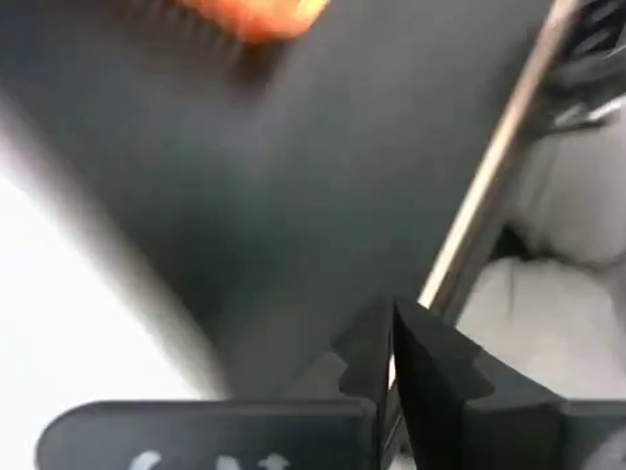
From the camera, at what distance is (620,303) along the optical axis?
0.426m

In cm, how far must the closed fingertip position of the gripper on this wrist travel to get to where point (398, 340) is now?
2.0

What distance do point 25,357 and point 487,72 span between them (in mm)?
245

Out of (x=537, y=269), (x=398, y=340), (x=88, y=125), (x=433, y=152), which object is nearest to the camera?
(x=398, y=340)

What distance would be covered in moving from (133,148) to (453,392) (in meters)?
0.158

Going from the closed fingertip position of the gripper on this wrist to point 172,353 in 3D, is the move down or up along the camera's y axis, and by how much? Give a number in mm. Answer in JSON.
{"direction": "down", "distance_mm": 31}

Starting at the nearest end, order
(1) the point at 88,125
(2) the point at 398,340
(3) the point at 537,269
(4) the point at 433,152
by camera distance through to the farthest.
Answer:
(2) the point at 398,340 < (1) the point at 88,125 < (4) the point at 433,152 < (3) the point at 537,269

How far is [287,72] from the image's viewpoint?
0.188m

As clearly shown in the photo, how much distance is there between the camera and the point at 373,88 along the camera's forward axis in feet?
0.652

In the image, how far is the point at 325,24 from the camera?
189 millimetres

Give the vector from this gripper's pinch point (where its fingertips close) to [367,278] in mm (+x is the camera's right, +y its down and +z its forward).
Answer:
(6, 2, 100)

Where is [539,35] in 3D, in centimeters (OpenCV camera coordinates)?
(12.3, -10.8, 21.8)

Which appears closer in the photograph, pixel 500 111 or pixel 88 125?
pixel 88 125

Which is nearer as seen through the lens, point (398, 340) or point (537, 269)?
point (398, 340)

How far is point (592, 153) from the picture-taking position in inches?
16.18

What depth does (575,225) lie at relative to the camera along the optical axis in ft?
1.454

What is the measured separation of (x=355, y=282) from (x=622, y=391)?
364mm

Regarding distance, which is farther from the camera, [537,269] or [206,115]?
[537,269]

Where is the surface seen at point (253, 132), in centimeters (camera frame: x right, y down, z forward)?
(-2.5, -4.4, 18.7)

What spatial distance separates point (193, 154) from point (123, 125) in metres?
0.028

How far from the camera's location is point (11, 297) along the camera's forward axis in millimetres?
169

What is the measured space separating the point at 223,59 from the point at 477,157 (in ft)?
0.439

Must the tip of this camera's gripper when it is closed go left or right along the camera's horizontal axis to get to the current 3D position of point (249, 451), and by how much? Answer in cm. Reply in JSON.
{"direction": "left", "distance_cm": 2.6}

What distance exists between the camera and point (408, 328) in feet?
0.272

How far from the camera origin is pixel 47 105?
6.54 inches

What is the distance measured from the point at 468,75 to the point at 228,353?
0.180m

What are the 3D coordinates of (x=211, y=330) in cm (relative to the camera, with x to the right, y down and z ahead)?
(-4.4, 4.2, 19.0)
